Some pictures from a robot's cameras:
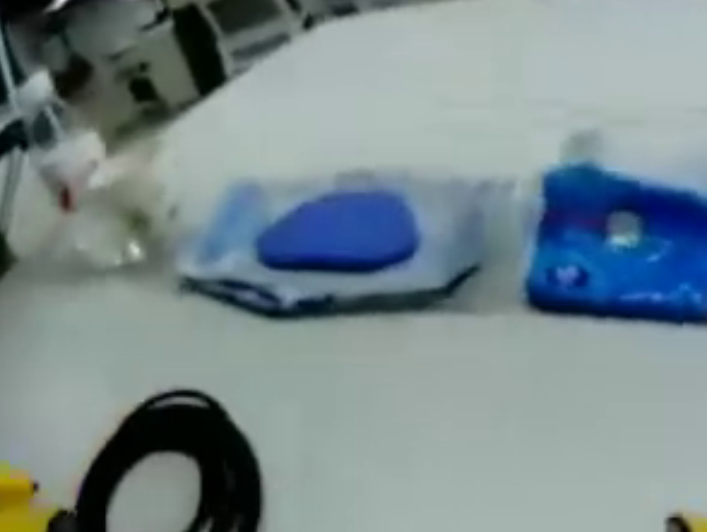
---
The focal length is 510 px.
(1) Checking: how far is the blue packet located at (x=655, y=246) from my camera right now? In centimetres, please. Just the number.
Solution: 22.2
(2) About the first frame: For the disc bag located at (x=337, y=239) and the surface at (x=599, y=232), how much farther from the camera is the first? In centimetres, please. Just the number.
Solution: 7.1
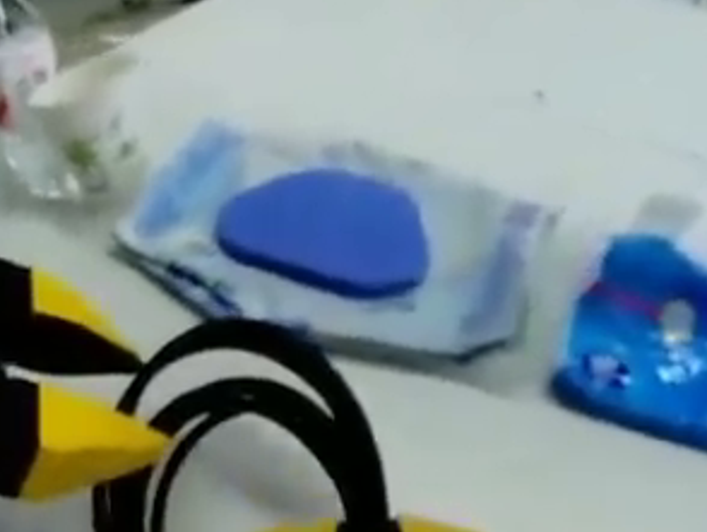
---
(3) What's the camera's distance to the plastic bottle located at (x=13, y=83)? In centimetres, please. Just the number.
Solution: 25.1
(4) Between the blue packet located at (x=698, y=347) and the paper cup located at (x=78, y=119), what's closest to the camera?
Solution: blue packet
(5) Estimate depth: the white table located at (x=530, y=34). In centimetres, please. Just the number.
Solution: 47.0
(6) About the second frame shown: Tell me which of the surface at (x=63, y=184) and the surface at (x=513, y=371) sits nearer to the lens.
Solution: surface at (x=513, y=371)
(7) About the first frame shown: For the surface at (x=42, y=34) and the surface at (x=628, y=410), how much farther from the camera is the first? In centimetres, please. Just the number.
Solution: 422.5
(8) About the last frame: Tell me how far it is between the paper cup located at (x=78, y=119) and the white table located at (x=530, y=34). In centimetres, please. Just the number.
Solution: 43.1
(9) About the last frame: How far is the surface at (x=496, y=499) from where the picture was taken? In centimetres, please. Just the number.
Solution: 15.9
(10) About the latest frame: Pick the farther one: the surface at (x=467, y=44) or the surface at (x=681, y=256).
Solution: surface at (x=467, y=44)
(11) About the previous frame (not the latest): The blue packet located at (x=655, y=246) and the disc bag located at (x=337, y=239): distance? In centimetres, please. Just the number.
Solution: 18.1
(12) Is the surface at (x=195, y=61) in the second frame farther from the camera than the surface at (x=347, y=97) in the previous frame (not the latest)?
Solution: No
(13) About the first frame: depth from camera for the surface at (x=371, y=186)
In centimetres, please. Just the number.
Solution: 34.7
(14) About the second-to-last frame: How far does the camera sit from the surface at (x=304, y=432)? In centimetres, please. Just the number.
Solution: 22.0
